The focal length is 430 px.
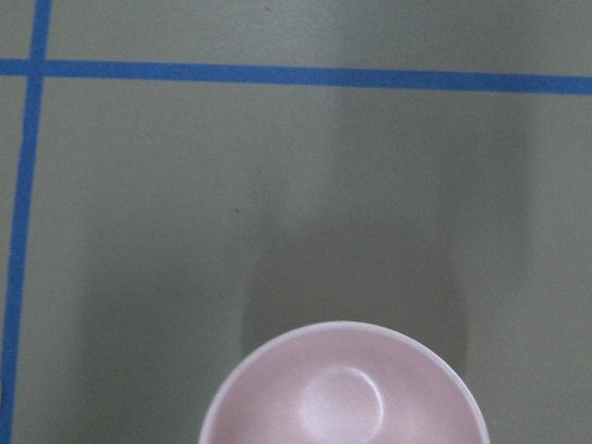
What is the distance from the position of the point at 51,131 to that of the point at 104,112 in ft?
0.111

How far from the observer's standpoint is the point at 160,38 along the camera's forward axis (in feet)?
0.819

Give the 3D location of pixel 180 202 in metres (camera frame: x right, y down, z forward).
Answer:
(-0.067, -0.011, 0.247)

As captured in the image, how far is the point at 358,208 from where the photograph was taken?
24.2cm

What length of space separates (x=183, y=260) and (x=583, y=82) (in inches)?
9.69

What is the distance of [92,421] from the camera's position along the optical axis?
0.247 metres

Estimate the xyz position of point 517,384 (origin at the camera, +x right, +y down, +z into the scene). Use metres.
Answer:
(0.122, 0.091, 0.235)

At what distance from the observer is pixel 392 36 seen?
243 mm

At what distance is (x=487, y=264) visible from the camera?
237mm

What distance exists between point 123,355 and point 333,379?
0.121m

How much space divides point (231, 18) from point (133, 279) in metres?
0.162

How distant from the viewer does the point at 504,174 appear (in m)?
0.238

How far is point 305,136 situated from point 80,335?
0.175m

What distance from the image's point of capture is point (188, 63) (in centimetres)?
24.8

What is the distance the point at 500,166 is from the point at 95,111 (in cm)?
23.5

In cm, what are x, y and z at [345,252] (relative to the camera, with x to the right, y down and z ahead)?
(2.8, 1.8, 24.2)

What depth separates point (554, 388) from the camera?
0.234 meters

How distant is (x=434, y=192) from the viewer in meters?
0.240
